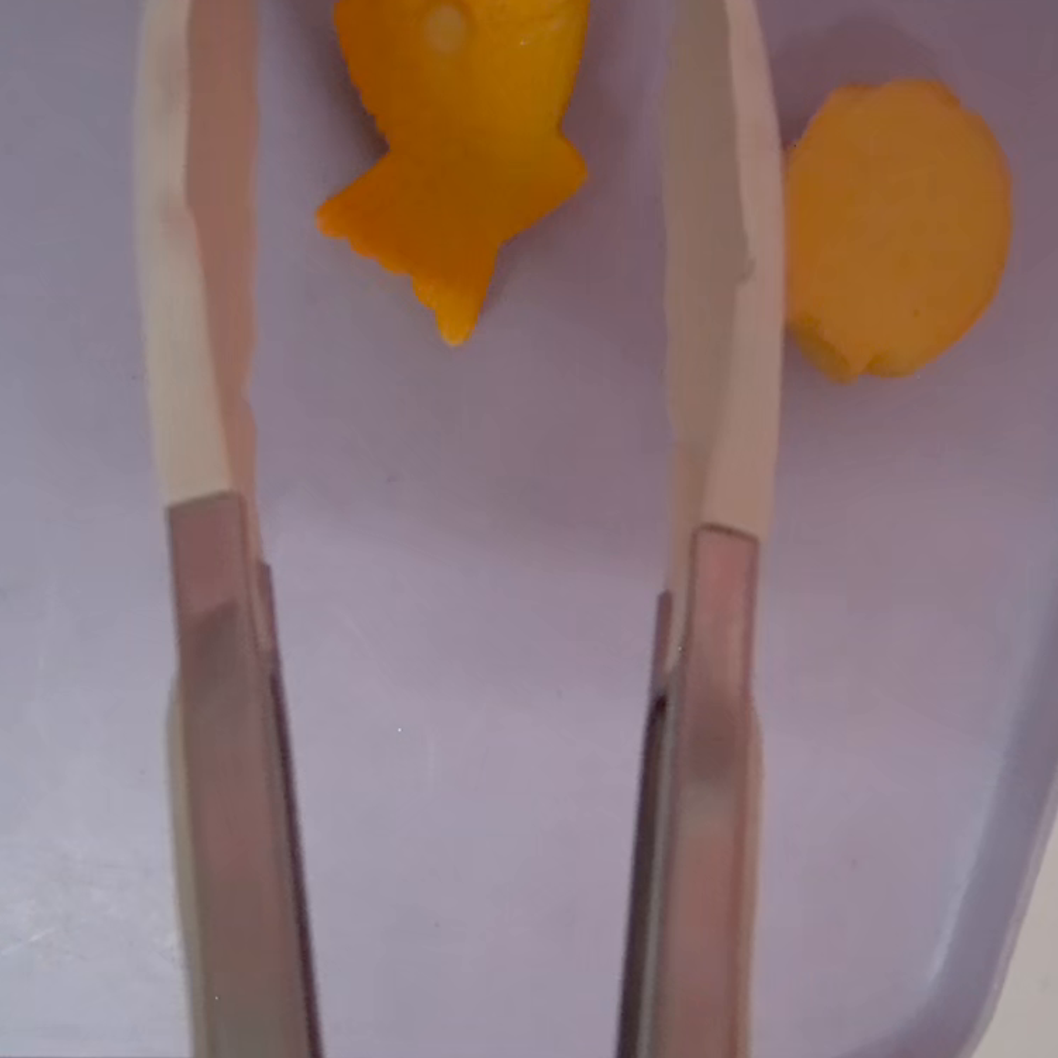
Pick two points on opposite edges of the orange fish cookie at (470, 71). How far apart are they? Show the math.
Real size ~ 3.3 cm
Edges: (346, 61), (574, 81)
Size in the image = sqrt((574 - 346)**2 + (81 - 61)**2) = 229 px
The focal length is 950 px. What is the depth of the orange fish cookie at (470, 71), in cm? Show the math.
Depth = focal length * real size / size in the image = 950 * 3.3 / 229 = 13.7 cm
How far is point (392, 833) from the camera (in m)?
0.18
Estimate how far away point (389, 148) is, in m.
0.15
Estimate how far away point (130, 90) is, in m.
0.14
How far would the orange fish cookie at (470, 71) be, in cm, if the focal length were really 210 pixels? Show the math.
Depth = focal length * real size / size in the image = 210 * 3.3 / 229 = 3.0 cm
